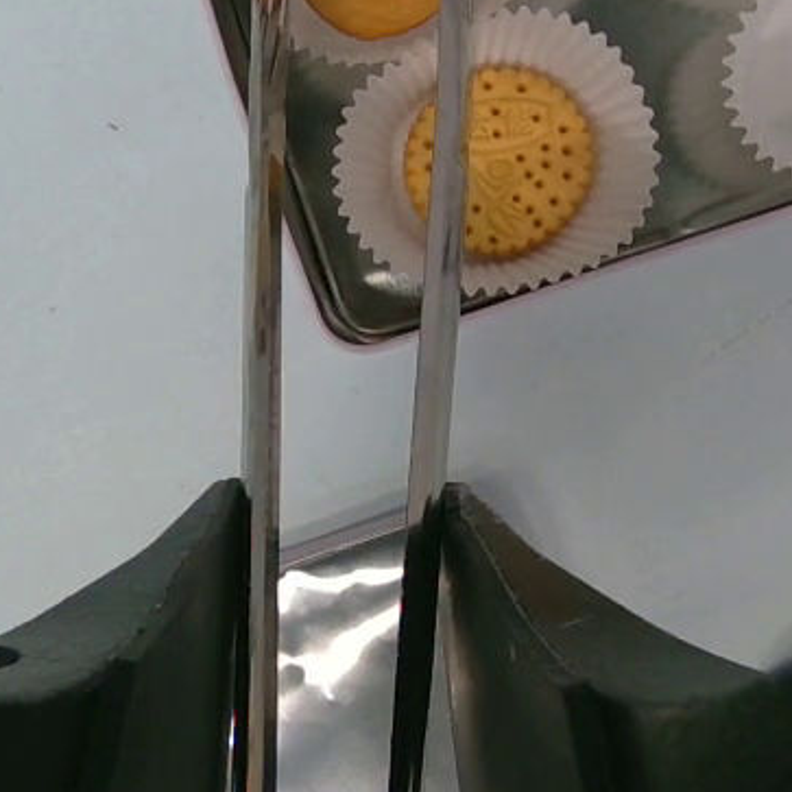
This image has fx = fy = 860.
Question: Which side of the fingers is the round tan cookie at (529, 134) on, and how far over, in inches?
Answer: right 1.9 in

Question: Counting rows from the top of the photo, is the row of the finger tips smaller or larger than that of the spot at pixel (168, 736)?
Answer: smaller

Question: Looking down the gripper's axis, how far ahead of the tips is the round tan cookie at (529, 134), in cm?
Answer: about 11.0 cm

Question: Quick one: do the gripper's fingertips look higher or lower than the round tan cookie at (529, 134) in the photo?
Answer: lower

